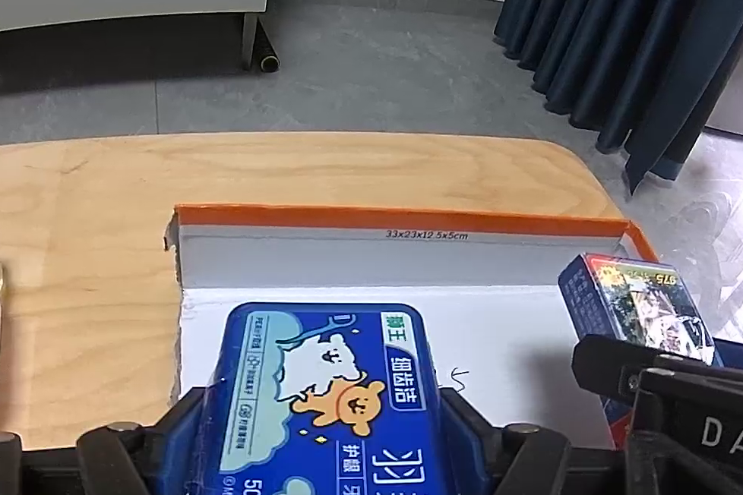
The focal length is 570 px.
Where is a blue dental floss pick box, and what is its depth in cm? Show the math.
Position in the image: (319, 456)
Endpoints: (199, 435), (443, 440)
Size in pixels = √((443 - 199)² + (440 - 435)²) = 244 px
Actual size ≈ 5.6 cm
Depth = focal length · actual size / size in pixels = 570 · 5.6 / 244 = 13.1 cm
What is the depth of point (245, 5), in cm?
92.6
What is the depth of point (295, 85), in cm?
113.3
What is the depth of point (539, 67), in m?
1.27
